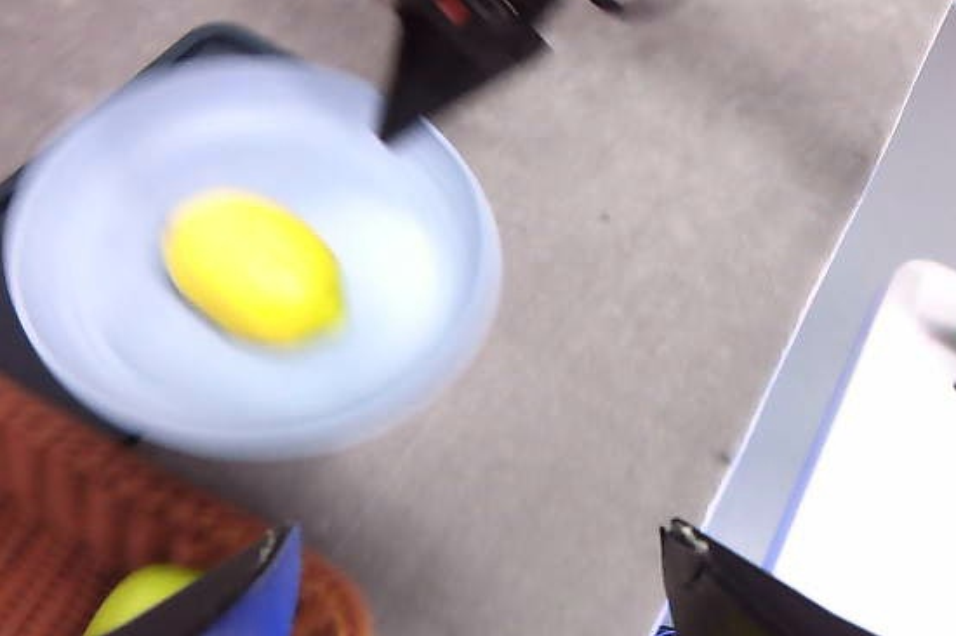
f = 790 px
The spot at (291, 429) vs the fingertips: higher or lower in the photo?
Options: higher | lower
higher
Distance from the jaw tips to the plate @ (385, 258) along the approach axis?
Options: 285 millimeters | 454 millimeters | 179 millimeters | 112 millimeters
285 millimeters
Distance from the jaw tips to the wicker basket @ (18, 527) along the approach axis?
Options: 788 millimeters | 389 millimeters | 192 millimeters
192 millimeters
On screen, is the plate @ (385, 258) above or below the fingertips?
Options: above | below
above
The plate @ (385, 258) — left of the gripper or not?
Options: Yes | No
Yes
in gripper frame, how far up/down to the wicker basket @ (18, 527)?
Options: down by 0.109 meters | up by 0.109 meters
down by 0.109 meters
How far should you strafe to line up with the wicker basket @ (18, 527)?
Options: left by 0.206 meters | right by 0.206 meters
left by 0.206 meters
